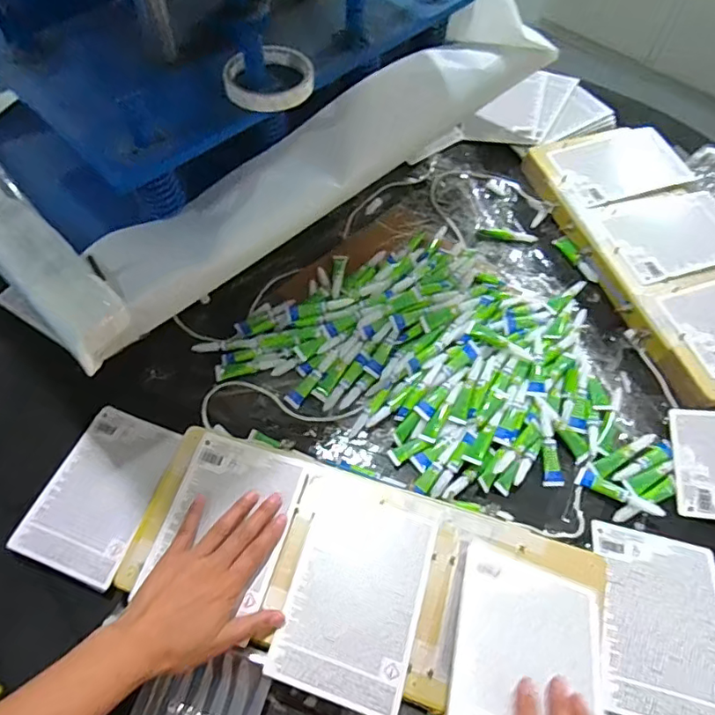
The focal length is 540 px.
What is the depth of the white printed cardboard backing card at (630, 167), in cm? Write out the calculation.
Opposite edges: (557, 182), (675, 150)
Physical size: about 17.1 cm
Size in pixels = sqrt((675 - 557)^2 + (182 - 150)^2) = 122 px
Depth = focal length * physical size / size in pixels = 540 * 17.1 / 122 = 75.7 cm
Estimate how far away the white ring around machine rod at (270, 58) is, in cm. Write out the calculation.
Opposite edges: (222, 79), (314, 79)
Physical size: about 9.3 cm
Size in pixels = 314 - 222 = 92 px
Depth = focal length * physical size / size in pixels = 540 * 9.3 / 92 = 54.6 cm
